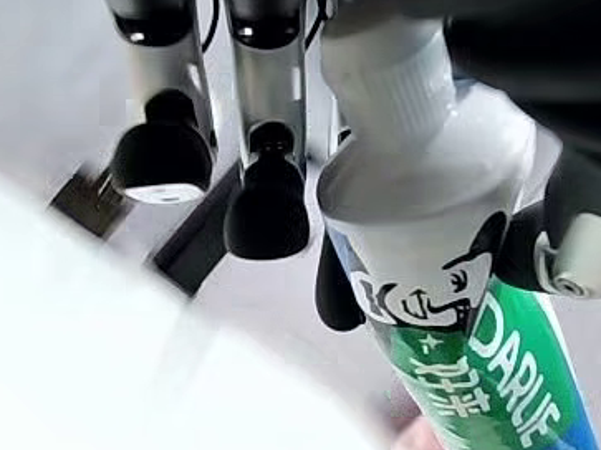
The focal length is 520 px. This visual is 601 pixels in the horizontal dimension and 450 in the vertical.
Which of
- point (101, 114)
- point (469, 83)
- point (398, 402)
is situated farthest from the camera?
point (398, 402)

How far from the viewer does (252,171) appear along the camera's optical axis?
0.147m

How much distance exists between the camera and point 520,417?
0.522 ft

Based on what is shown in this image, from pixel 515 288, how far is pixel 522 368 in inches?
1.15

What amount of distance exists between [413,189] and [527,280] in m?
0.045

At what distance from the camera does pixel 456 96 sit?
95mm

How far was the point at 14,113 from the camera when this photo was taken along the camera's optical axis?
458mm

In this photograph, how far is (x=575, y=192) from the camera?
9.0 cm

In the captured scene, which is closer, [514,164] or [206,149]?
[514,164]

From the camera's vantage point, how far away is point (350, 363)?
2.252 feet

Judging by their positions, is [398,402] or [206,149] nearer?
[206,149]

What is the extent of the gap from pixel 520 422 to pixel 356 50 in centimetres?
13.5

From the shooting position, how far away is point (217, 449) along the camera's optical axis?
1.591 feet

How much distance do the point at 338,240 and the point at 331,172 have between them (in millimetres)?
15

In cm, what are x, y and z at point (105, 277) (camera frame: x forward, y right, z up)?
(41.9, -15.1, -4.2)

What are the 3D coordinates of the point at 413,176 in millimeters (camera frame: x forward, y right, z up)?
(97, 21, 9)

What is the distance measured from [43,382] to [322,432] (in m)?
0.272

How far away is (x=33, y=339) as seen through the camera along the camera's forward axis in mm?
394

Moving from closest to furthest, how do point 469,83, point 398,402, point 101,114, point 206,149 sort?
point 469,83 < point 206,149 < point 101,114 < point 398,402

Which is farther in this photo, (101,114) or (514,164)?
(101,114)

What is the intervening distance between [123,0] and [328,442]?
500 millimetres

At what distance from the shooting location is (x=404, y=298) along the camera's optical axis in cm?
12.3

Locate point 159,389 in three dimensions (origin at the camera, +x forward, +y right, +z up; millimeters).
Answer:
(452, -121, -143)
